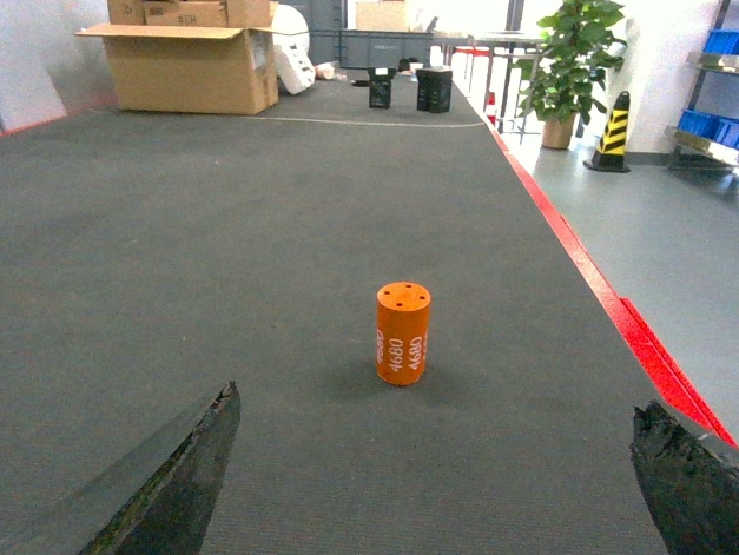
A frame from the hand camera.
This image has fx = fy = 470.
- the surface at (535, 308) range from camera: 518mm
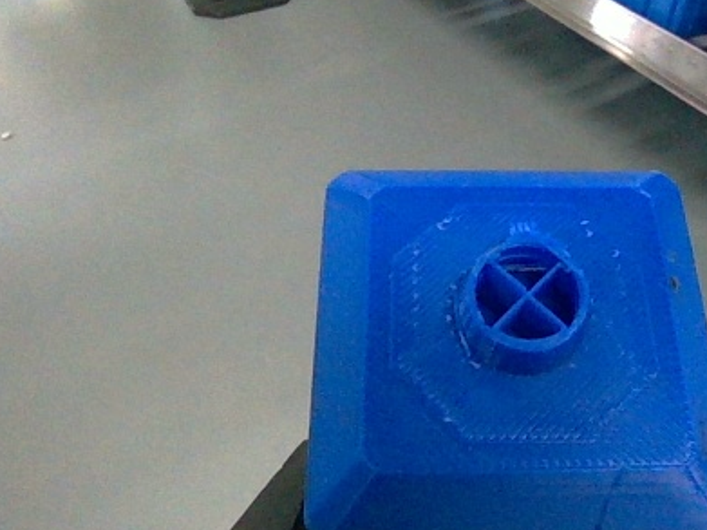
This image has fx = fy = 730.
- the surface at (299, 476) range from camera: 79mm
